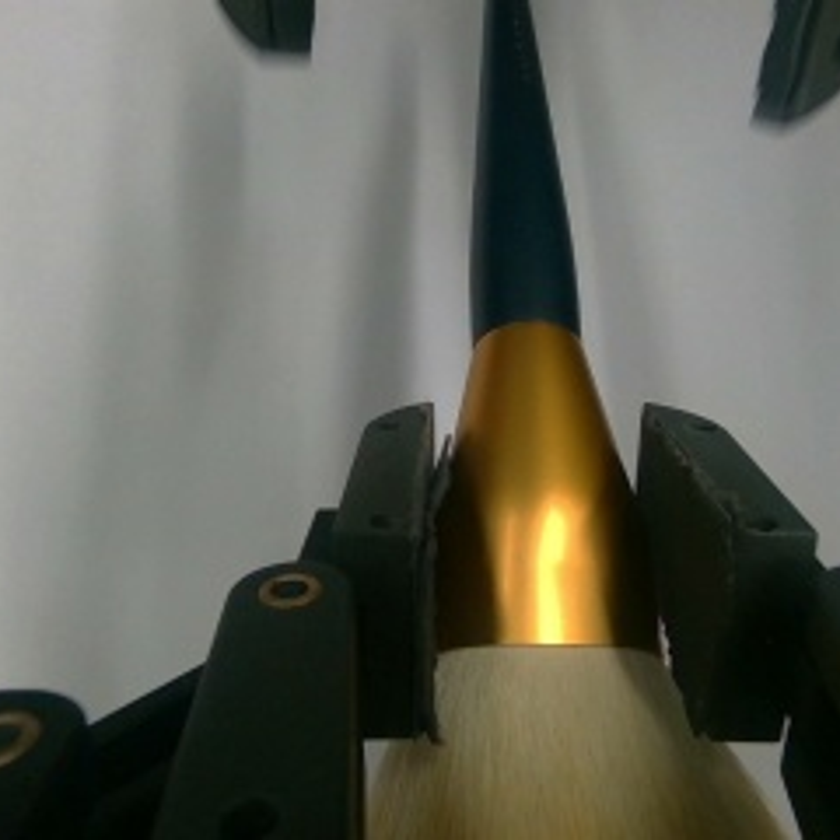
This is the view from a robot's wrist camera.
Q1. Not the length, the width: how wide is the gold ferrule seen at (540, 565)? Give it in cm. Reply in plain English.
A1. To grasp the gold ferrule seen at (540, 565), the gripper must open about 1.9 cm.

